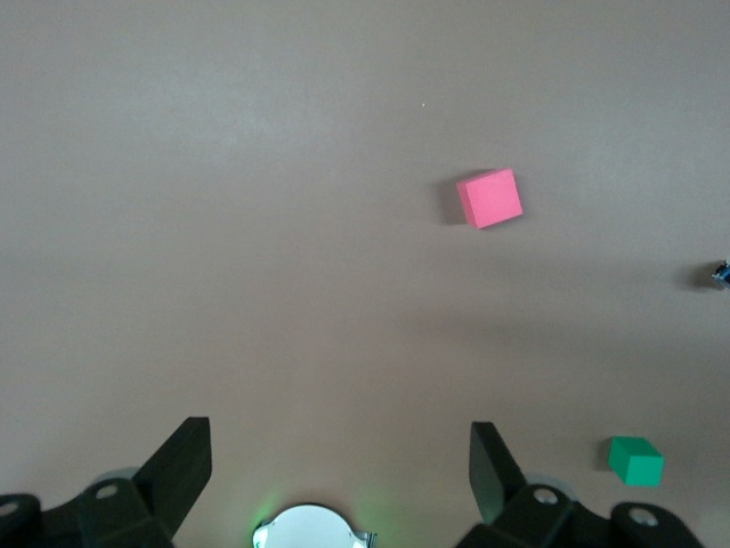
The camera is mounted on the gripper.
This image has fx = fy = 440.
sensor-to-pixel (421, 346) distance: 657 mm.
pixel (476, 57) depth (from camera): 568 mm.
pixel (557, 468) / pixel (476, 57) distance: 623 mm.
